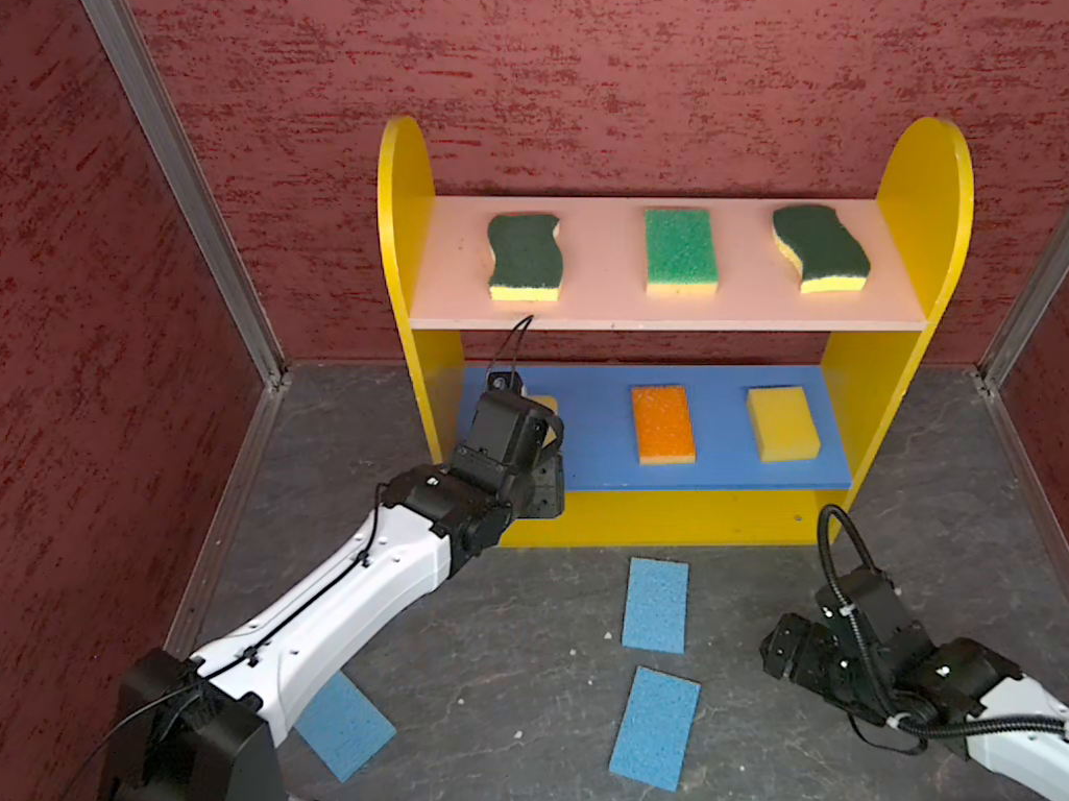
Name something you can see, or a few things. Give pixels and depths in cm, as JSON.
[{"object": "yellow sponge", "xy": [786, 429], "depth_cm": 94.1}, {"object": "bright green rectangular sponge", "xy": [681, 260], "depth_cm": 73.2}, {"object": "orange sponge", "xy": [663, 418], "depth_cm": 95.9}, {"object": "yellow wooden shelf unit", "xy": [404, 167], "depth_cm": 65.2}, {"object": "pink upper shelf board", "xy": [603, 242], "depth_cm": 77.7}]
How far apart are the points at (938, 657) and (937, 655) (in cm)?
0.4
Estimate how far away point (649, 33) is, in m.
0.855
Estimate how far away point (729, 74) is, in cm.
89.0
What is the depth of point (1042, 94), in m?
0.917
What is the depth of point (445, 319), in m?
0.700
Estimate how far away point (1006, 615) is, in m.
0.968
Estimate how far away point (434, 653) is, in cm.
93.0
